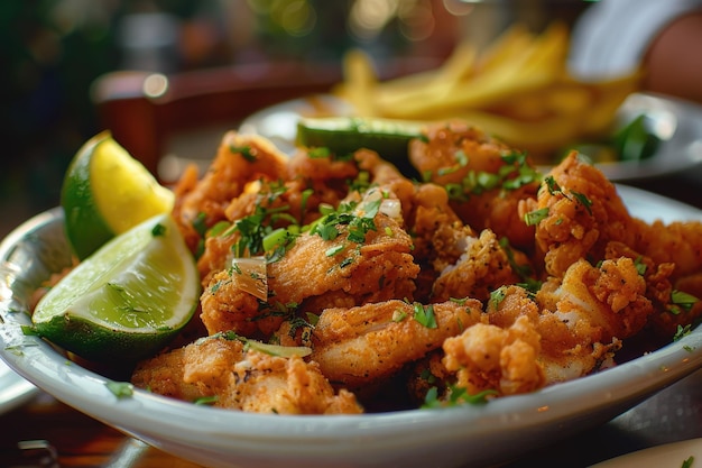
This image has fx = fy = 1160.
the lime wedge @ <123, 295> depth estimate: 366 millimeters
